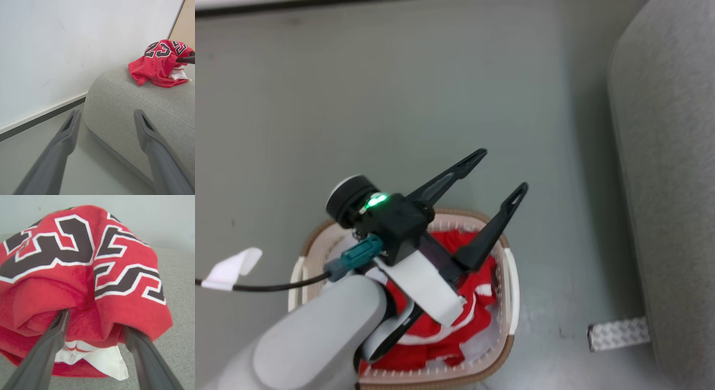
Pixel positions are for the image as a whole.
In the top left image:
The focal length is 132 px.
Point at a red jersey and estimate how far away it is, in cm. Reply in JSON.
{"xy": [160, 62], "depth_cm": 38.6}
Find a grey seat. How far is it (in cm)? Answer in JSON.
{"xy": [187, 114], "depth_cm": 34.8}
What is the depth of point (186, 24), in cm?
132.6
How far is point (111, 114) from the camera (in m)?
0.43
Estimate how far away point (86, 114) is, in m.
0.52
